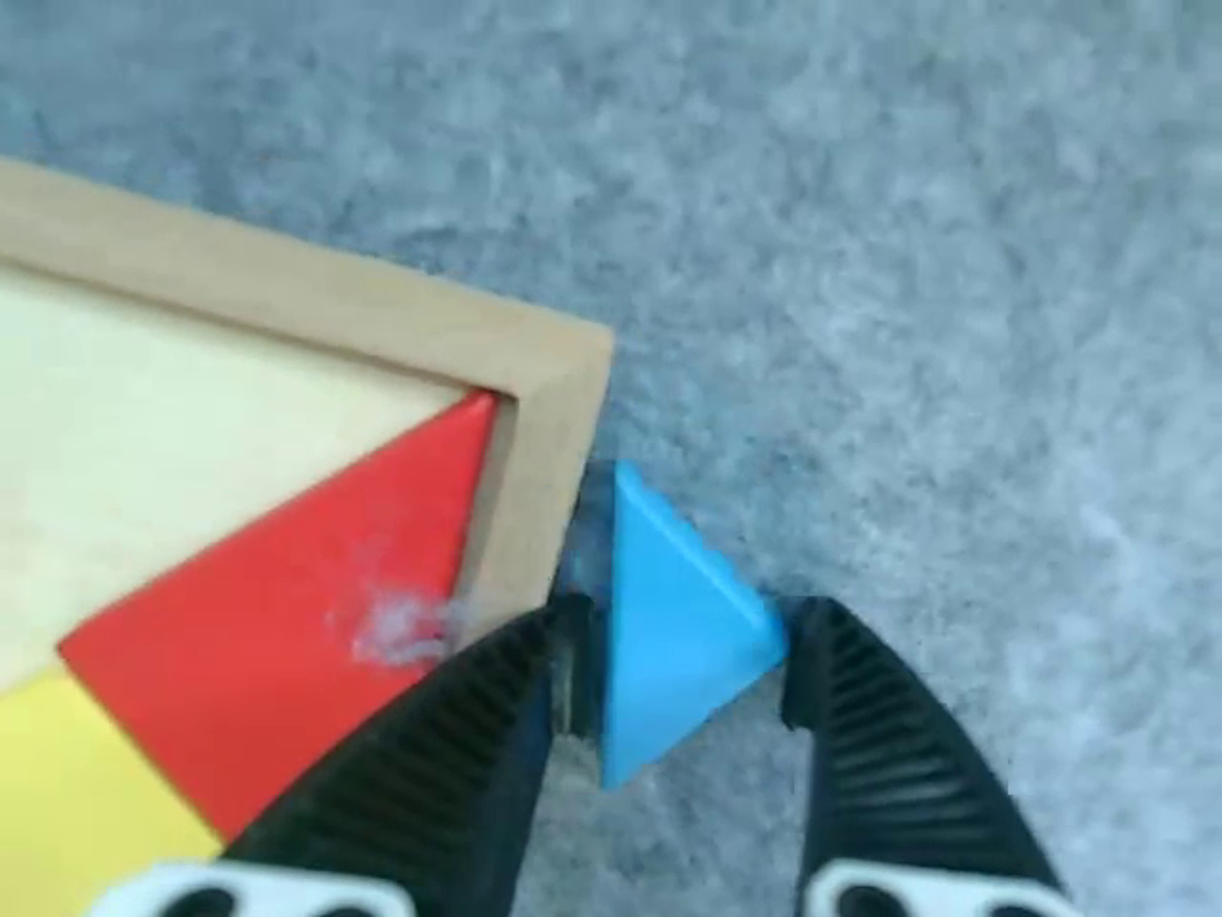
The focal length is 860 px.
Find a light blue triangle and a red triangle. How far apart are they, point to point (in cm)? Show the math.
Light blue triangle: at (694, 635), depth: about 11.0 cm
Red triangle: at (231, 667), depth: about 11.4 cm
Gap in the image plane: about 6.1 cm
Depth gap = 11.4 - 11.0 = 0.4 cm
Straight-line distance = sqrt(gap in the image plane^2 + depth gap^2) = sqrt(6.1^2 + 0.4^2) = 6.1 cm
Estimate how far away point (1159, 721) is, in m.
0.123
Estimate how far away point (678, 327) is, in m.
0.107
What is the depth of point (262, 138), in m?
0.101
